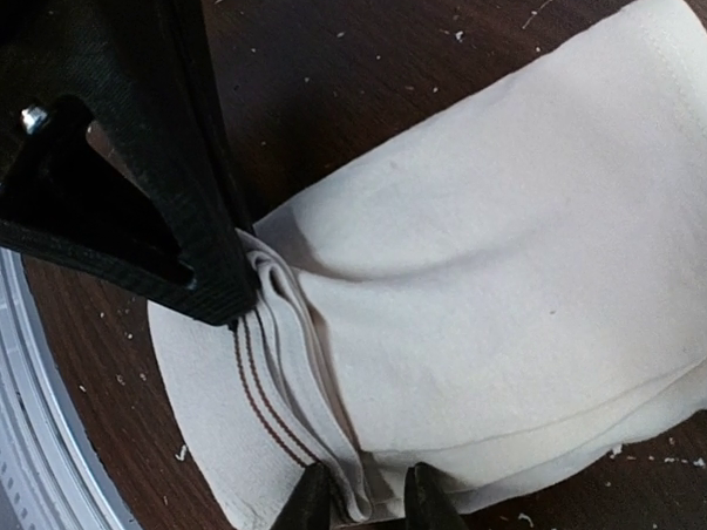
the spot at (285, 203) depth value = 4.5 inches.
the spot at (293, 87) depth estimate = 4.9 inches.
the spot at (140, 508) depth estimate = 5.1 inches.
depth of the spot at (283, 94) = 4.9 inches.
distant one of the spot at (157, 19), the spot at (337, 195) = The spot at (337, 195).
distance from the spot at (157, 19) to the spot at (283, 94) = 2.9 inches.
